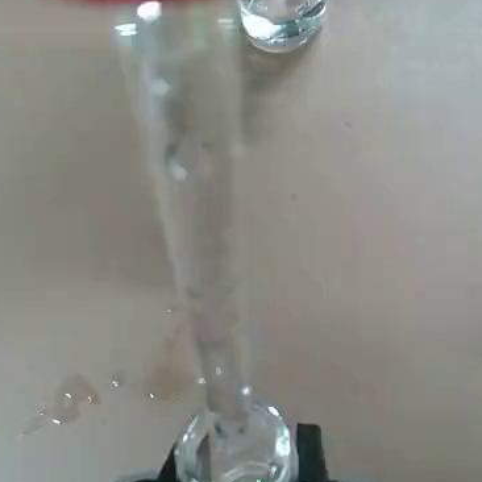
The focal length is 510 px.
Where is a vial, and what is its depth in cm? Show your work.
Pixel: (282, 7)
Edge pixels: (240, 7), (325, 7)
Apparent size = 325 - 240 = 85 px
Real size ≈ 5.5 cm
Depth = focal length · real size / apparent size = 510 · 5.5 / 85 = 33.0 cm
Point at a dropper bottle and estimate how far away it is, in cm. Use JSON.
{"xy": [177, 30], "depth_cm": 6.3}
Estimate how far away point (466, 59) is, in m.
0.320
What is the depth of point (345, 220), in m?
0.309
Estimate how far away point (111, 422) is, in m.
0.299
